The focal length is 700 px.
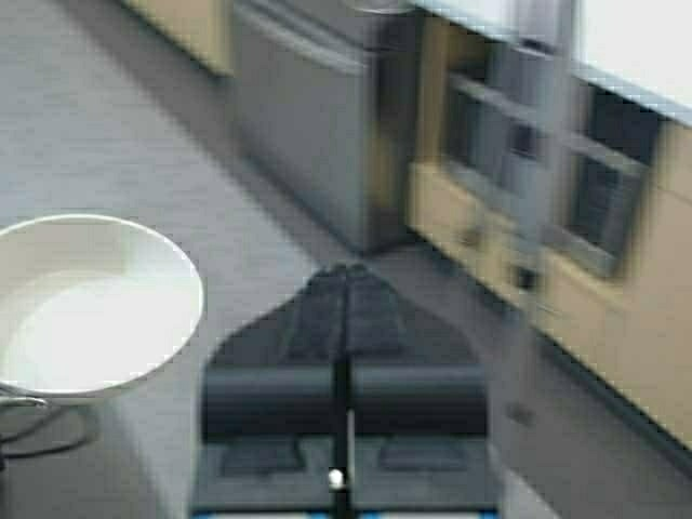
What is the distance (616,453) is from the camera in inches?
56.43

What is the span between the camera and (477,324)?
1.704 m

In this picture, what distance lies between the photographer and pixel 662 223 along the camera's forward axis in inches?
51.41

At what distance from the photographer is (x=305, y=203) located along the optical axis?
2.032 meters

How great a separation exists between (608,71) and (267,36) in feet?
3.213

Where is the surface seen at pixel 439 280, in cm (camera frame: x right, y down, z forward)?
(16.3, 10.1, 181.9)

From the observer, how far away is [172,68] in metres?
2.695

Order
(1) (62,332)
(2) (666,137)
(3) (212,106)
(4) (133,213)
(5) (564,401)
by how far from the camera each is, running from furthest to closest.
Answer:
(3) (212,106) > (4) (133,213) > (5) (564,401) > (2) (666,137) > (1) (62,332)

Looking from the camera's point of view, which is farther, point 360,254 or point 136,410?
point 360,254

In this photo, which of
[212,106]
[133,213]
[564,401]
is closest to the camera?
[564,401]

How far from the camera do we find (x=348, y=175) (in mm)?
1798

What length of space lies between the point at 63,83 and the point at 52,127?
1.090ft

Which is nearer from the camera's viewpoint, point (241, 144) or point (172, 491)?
point (172, 491)

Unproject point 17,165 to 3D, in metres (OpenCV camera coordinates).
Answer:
(-1.098, -0.234, 2.103)

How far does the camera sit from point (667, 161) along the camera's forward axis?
1.254 m

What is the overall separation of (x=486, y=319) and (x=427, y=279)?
0.191 metres

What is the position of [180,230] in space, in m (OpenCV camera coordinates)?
(-0.544, -0.032, 1.906)

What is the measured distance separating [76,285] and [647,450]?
4.300 ft

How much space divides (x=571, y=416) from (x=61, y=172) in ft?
5.283

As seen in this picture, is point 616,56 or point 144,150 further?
point 144,150

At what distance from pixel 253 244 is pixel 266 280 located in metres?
0.150

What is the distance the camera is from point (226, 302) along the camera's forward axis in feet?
5.635

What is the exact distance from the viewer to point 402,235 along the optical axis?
1.908m
